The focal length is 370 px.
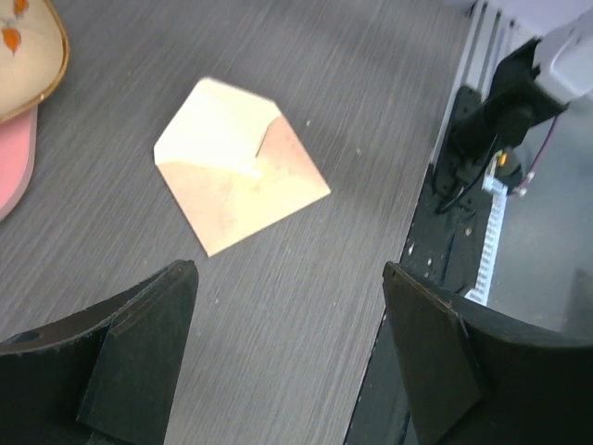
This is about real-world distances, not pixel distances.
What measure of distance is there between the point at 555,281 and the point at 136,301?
1.852 ft

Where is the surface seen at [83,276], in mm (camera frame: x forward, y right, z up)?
(328, -194, -48)

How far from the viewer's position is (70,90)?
1.225 ft

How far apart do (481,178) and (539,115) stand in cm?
11.9

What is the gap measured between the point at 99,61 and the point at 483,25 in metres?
0.601

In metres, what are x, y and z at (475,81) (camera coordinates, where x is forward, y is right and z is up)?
(0.567, 0.281, 0.225)

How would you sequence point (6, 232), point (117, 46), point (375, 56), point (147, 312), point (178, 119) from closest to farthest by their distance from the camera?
point (147, 312)
point (6, 232)
point (178, 119)
point (117, 46)
point (375, 56)

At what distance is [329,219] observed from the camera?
419 millimetres

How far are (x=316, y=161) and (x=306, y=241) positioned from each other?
101 millimetres

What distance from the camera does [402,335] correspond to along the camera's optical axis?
123 mm

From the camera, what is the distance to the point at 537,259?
496 mm

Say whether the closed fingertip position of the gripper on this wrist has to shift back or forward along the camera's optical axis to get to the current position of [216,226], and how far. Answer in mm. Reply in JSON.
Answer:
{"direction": "forward", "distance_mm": 226}

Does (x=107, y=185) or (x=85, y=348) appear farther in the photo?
(x=107, y=185)

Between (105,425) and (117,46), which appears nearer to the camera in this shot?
(105,425)

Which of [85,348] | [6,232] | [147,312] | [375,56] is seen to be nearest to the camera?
[85,348]

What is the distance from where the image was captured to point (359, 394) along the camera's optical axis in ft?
1.223

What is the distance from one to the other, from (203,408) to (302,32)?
0.464 metres

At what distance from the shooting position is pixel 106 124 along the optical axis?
374 millimetres

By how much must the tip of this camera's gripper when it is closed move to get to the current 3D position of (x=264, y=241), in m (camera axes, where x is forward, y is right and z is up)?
(0.240, -0.032, 0.000)

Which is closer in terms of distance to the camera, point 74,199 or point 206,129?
point 74,199

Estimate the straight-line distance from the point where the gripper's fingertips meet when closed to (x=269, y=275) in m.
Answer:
0.235

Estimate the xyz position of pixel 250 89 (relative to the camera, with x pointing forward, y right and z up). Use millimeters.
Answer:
(439, -57, 163)

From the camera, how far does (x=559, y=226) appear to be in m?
0.527

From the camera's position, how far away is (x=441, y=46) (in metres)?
0.567

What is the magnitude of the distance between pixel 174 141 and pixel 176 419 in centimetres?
26.9

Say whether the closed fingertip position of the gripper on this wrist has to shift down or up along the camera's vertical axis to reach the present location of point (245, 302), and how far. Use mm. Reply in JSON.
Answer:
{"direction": "down", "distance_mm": 60}

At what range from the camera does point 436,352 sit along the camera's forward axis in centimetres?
9.5
